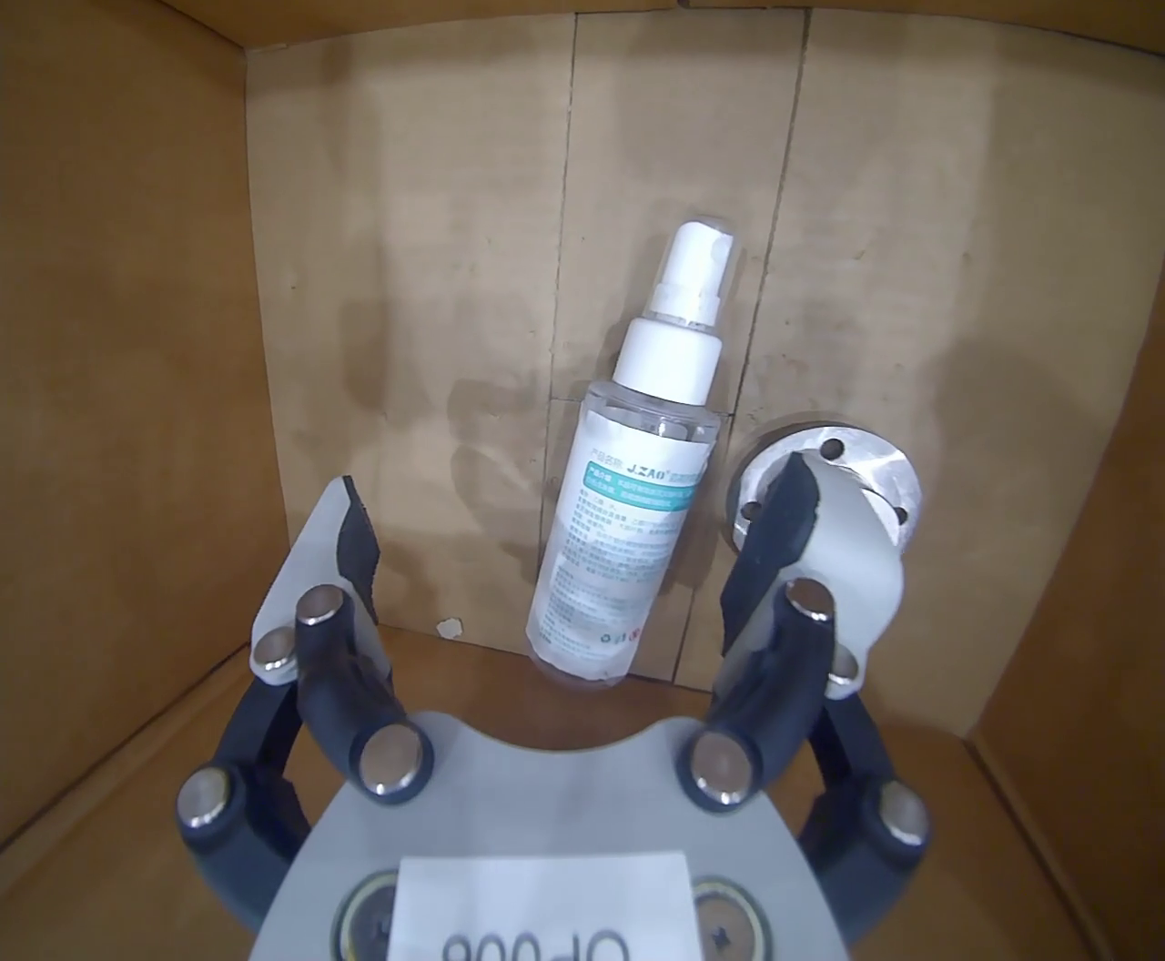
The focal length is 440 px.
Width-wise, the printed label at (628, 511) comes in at 0.034 m.
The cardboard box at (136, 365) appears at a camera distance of 0.123 m.
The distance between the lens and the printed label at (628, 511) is 0.115 m.
